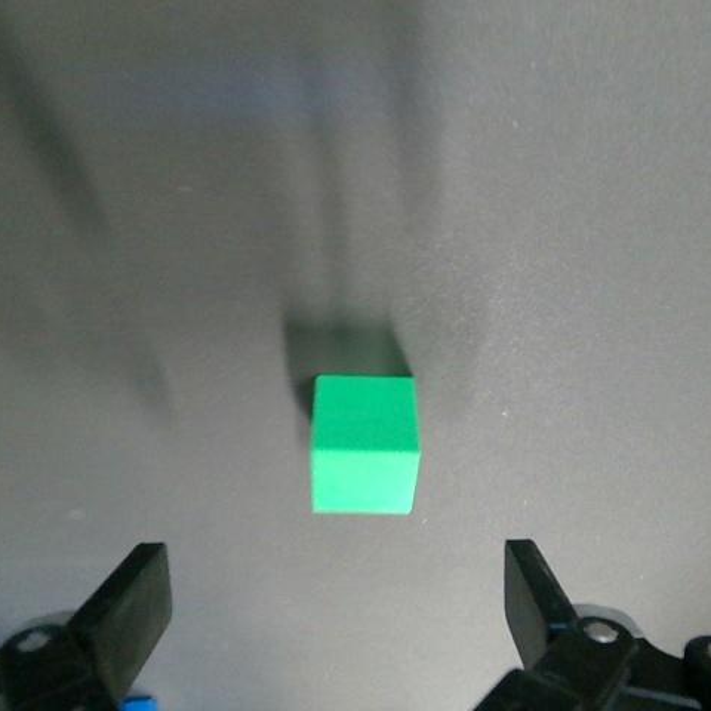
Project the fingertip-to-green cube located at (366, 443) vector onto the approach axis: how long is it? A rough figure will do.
About 2 centimetres.
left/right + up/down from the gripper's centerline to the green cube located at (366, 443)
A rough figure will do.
1 centimetre right, 3 centimetres up.
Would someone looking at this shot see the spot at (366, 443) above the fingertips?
Yes.
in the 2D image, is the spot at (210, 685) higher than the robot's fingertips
No.
